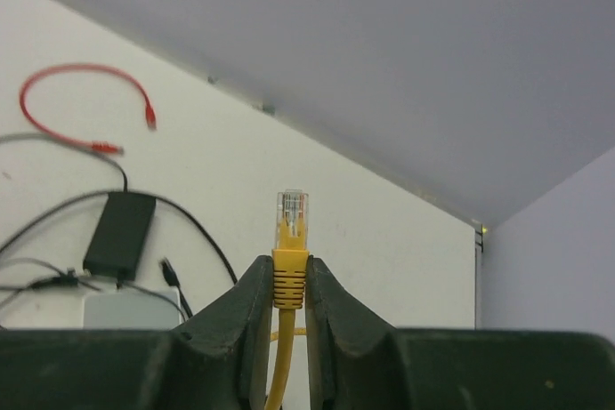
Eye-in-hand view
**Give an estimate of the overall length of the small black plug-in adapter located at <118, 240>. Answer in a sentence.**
The physical length of the small black plug-in adapter located at <118, 240> comes to roughly 11.2cm.

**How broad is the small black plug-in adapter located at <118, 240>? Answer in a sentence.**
For the small black plug-in adapter located at <118, 240>, the width is 5.8cm.

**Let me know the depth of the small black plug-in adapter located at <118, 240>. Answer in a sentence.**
The z-distance from the camera to the small black plug-in adapter located at <118, 240> is 45.8cm.

